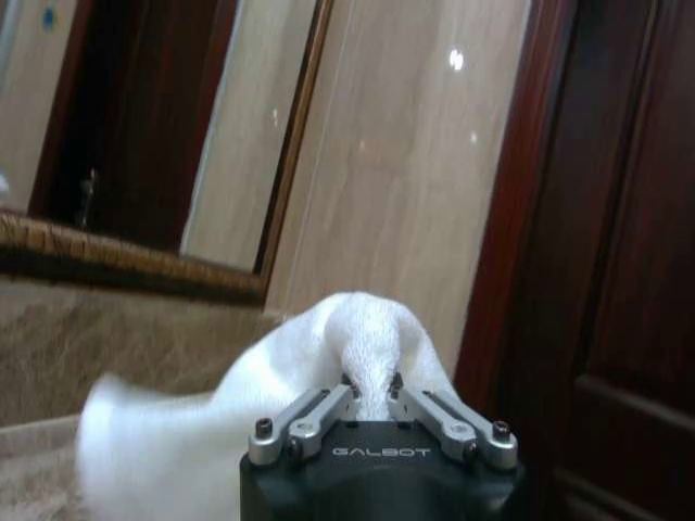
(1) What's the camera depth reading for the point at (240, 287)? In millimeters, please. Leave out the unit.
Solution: 623
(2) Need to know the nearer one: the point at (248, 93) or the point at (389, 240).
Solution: point at (389, 240)
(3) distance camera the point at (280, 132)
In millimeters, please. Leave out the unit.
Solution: 718
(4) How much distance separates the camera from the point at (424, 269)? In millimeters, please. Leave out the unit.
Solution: 674
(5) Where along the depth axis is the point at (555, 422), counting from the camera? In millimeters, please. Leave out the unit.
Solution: 638
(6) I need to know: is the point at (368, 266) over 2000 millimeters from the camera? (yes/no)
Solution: No.
